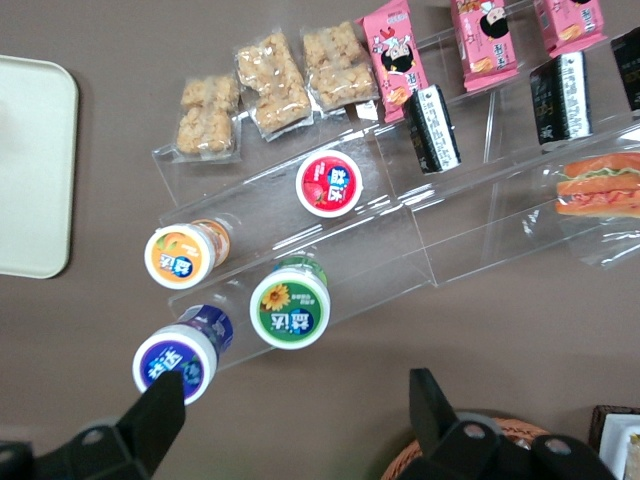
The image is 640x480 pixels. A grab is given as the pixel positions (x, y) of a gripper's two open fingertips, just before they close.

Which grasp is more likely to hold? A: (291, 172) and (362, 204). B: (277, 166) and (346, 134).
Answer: A

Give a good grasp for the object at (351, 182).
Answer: [[287, 174], [369, 196]]

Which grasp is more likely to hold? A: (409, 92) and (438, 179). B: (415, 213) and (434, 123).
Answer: A

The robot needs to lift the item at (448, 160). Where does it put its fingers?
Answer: [[416, 88], [442, 178]]

